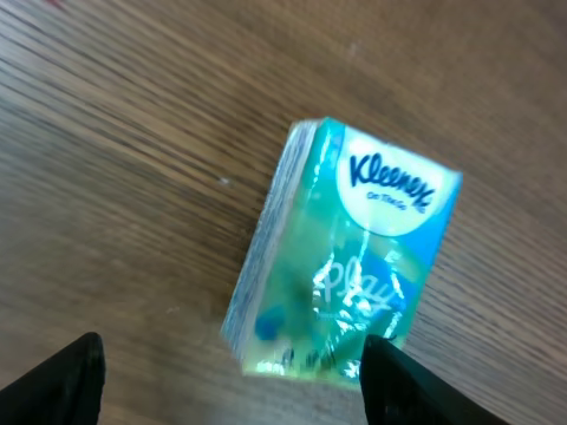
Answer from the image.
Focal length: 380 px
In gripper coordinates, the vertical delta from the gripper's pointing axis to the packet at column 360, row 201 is three centimetres up.
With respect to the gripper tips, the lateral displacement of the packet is three centimetres to the right.
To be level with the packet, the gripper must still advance two centimetres.
